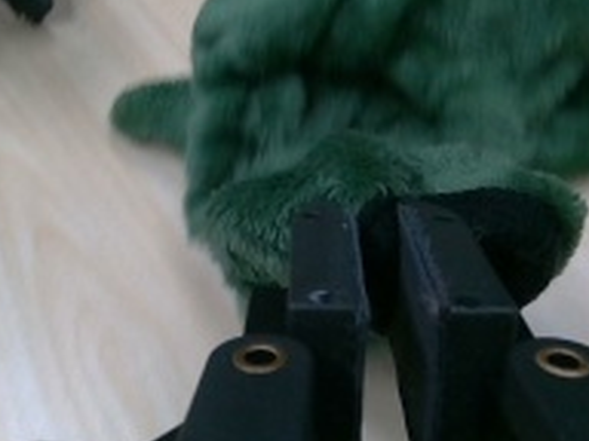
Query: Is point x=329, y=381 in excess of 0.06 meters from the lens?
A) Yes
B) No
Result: A
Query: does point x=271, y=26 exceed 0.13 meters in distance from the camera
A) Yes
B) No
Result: A
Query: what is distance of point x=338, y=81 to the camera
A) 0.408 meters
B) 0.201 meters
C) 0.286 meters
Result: B
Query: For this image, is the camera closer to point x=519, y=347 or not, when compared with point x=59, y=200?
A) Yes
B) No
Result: A
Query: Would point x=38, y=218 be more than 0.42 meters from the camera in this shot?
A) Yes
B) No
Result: B
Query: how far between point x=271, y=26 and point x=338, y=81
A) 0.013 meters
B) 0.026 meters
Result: B
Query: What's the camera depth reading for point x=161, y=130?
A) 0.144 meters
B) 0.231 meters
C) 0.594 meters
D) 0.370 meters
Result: B
